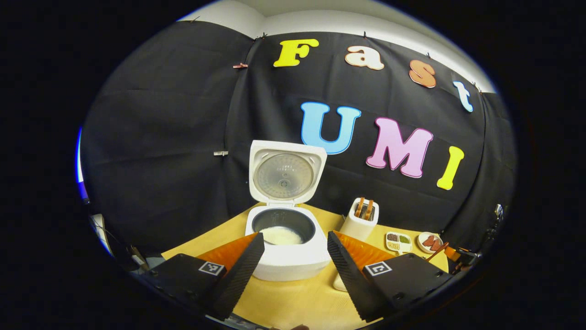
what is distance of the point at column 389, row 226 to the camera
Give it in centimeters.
67 cm
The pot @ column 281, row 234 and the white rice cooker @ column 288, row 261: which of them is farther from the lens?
the pot
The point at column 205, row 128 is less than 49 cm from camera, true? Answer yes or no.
no
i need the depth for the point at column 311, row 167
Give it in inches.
19 in
